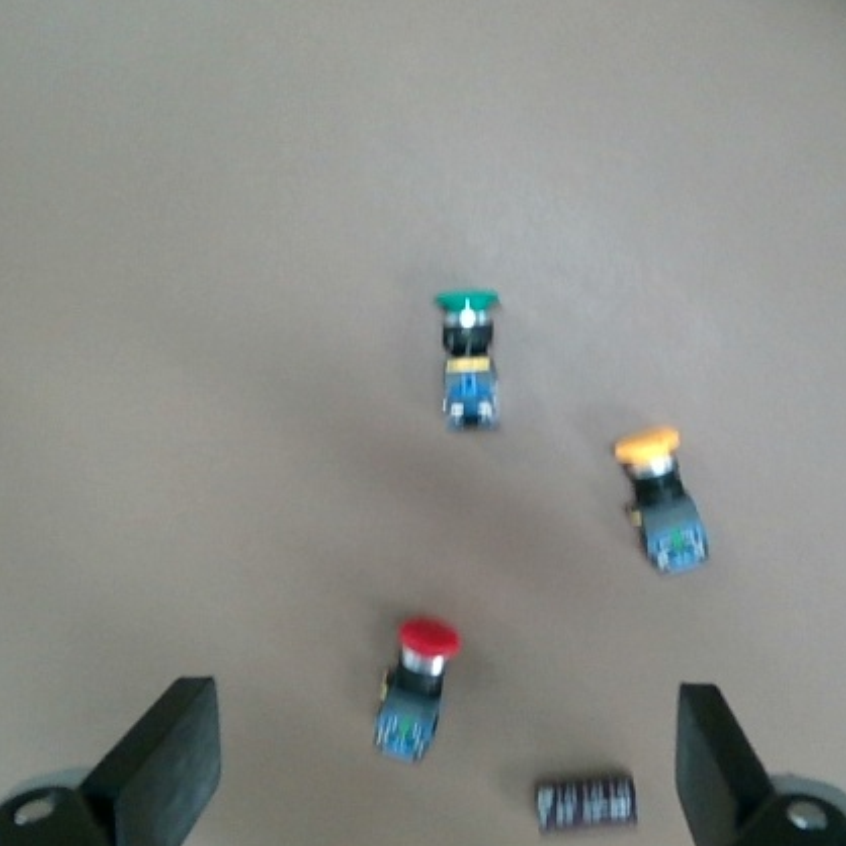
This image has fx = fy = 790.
Q1. What is the depth value of the buttons at (430, 638)?
a. 68.1 inches
b. 35.7 inches
c. 18.7 inches
d. 129.8 inches
A1. c. 18.7 inches

Q2. Along the viewing direction, how far away is the small striped cylinder at (583, 802)?
a. 4.3 inches
b. 19.0 inches
c. 11.5 inches
d. 7.0 inches
A2. b. 19.0 inches

Q3. Work out how long the small striped cylinder at (583, 802) is.
a. 3.8 inches
b. 1.1 inches
c. 2.5 inches
d. 1.6 inches
A3. c. 2.5 inches

